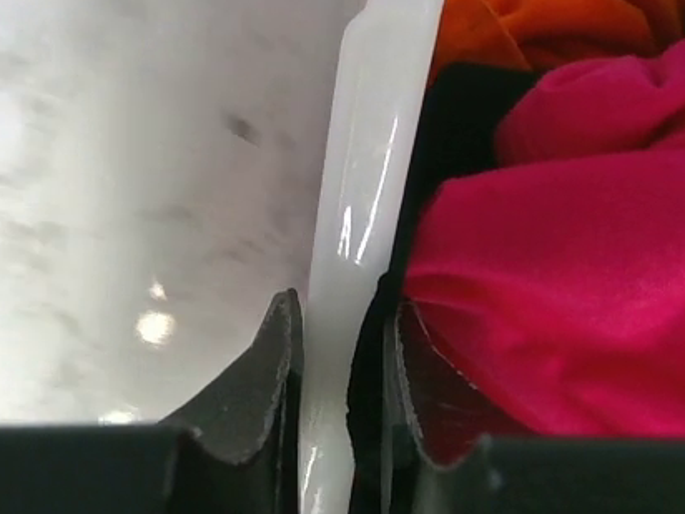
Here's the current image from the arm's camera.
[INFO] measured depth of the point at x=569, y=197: 13.2 centimetres
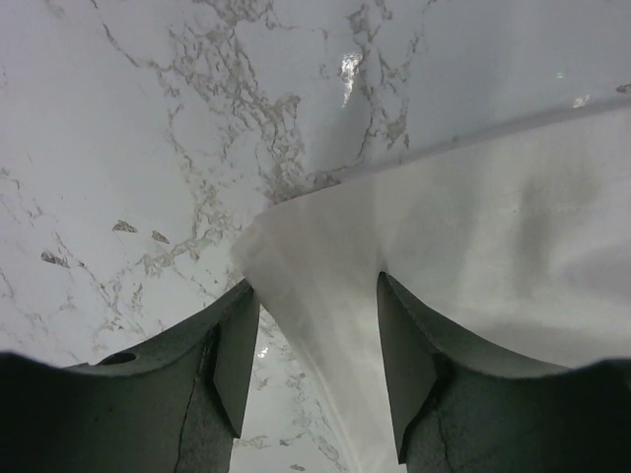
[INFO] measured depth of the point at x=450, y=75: 10.9 centimetres
